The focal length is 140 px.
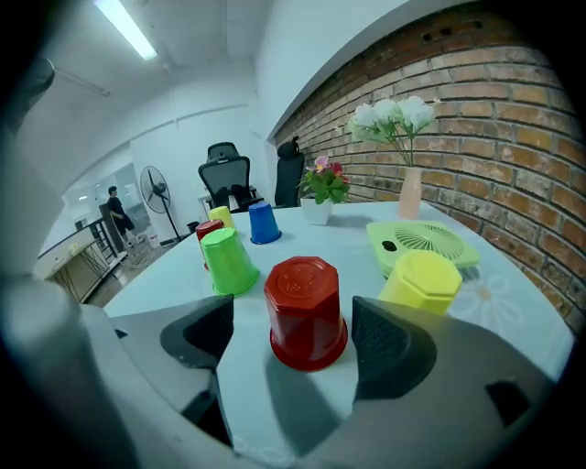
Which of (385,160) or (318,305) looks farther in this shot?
(385,160)

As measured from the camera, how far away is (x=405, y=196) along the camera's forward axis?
0.292m

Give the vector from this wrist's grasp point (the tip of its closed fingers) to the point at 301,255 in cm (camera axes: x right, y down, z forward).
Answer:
(2.2, -1.2, 12.8)

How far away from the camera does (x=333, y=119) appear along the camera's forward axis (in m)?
0.726

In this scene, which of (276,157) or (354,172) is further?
(276,157)

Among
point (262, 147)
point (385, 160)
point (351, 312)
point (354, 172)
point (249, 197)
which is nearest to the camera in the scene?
point (351, 312)

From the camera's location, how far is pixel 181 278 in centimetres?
20.4

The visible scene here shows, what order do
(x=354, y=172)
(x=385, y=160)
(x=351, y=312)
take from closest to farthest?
(x=351, y=312) → (x=385, y=160) → (x=354, y=172)

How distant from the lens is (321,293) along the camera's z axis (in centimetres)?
7.2

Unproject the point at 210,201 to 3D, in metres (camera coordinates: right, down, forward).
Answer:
(-1.003, -0.367, 1.507)

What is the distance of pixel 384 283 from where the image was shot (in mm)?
151

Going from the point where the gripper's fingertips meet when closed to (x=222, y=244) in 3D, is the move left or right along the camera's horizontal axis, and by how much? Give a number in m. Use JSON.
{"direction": "left", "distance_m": 0.075}

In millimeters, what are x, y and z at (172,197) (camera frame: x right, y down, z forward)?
(-2136, -603, 1958)

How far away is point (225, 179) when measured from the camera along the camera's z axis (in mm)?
1304

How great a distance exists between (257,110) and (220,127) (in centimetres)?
70.9

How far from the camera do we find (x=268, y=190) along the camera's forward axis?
246.9 centimetres

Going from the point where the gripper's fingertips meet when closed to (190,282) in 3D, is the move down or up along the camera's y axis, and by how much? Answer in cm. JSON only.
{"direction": "down", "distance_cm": 3.4}

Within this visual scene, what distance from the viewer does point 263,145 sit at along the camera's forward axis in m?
2.142

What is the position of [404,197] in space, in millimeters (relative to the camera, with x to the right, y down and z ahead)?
(285, -87, 294)

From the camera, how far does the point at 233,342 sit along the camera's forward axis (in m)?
0.110

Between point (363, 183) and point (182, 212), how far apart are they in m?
2.774

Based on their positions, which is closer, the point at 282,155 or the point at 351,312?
the point at 351,312

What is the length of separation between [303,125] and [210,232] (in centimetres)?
134.6

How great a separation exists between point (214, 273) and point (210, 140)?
266.2cm

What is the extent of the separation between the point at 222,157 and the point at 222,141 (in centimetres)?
123.4

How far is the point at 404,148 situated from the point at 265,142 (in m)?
2.233

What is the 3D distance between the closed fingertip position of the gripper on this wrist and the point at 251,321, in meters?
0.065
